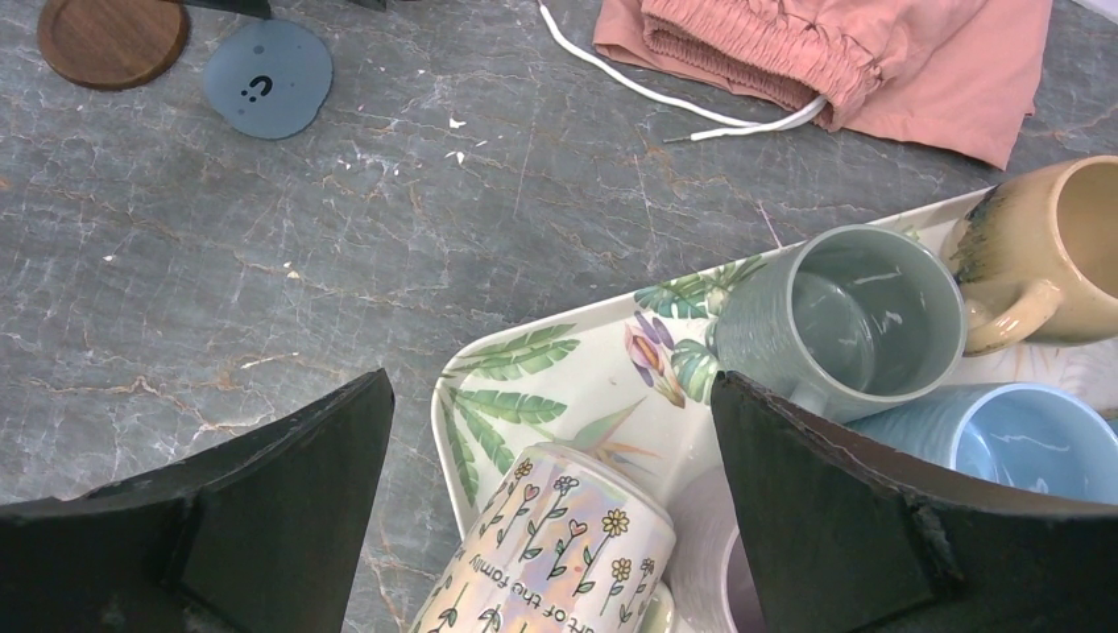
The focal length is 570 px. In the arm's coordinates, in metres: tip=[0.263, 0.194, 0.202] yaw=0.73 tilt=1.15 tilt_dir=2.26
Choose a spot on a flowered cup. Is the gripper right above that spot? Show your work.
Flowered cup: at (560, 557)
Spot straight below the gripper: (529, 431)
Gap right in the picture ≈ 0.010 m
Gap up in the picture ≈ -0.056 m
Picture right, in the arm's axes = (cos(yaw), sin(yaw)) = (cos(0.73), sin(0.73)) = (0.745, 0.667)
Picture up, in the arm's axes = (-sin(yaw), cos(yaw)) = (-0.667, 0.745)
Move = gap right × picture right + gap up × picture up = 0.010 × (0.745, 0.667) + (-0.056) × (-0.667, 0.745) = (0.045, -0.035) m
Goal = tip + move = (0.263, 0.194) + (0.045, -0.035) = (0.308, 0.159) m
Distance to move = √(0.045² + (-0.035)²) = 0.057 m
Lined up (within 0.02 m)? 0.057 ≥ 0.02, so no
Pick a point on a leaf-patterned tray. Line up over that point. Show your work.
Leaf-patterned tray: at (588, 379)
Spot straight below the gripper: (529, 431)
Gap right in the picture ≈ 0.035 m
Gap up in the picture ≈ 0.030 m
Picture right, in the arm's axes = (cos(yaw), sin(yaw)) = (cos(0.73), sin(0.73)) = (0.745, 0.667)
Picture up, in the arm's axes = (-sin(yaw), cos(yaw)) = (-0.667, 0.745)
Move = gap right × picture right + gap up × picture up = 0.035 × (0.745, 0.667) + 0.030 × (-0.667, 0.745) = (0.006, 0.046) m
Goal = tip + move = (0.263, 0.194) + (0.006, 0.046) = (0.269, 0.240) m
Distance to move = √(0.006² + 0.046²) = 0.046 m
Lined up before moving (within 0.02 m)? 0.046 ≥ 0.02, so no
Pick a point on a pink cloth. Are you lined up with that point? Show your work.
Pink cloth: at (922, 66)
Spot straight below the gripper: (529, 431)
Gap right in the picture ≈ 0.268 m
Gap up in the picture ≈ 0.245 m
Picture right, in the arm's axes = (cos(yaw), sin(yaw)) = (cos(0.73), sin(0.73)) = (0.745, 0.667)
Picture up, in the arm's axes = (-sin(yaw), cos(yaw)) = (-0.667, 0.745)
Move = gap right × picture right + gap up × picture up = 0.268 × (0.745, 0.667) + 0.245 × (-0.667, 0.745) = (0.036, 0.361) m
Goal = tip + move = (0.263, 0.194) + (0.036, 0.361) = (0.299, 0.555) m
Distance to move = √(0.036² + 0.361²) = 0.363 m
Lined up (within 0.02 m)? 0.363 ≥ 0.02, so no
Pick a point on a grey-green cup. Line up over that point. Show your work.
Grey-green cup: at (840, 330)
Spot straight below the gripper: (529, 431)
Gap right in the picture ≈ 0.187 m
Gap up in the picture ≈ 0.059 m
Picture right, in the arm's axes = (cos(yaw), sin(yaw)) = (cos(0.73), sin(0.73)) = (0.745, 0.667)
Picture up, in the arm's axes = (-sin(yaw), cos(yaw)) = (-0.667, 0.745)
Move = gap right × picture right + gap up × picture up = 0.187 × (0.745, 0.667) + 0.059 × (-0.667, 0.745) = (0.100, 0.169) m
Goal = tip + move = (0.263, 0.194) + (0.100, 0.169) = (0.363, 0.363) m
Distance to move = √(0.100² + 0.169²) = 0.196 m
Lined up before moving (within 0.02 m)? 0.196 ≥ 0.02, so no
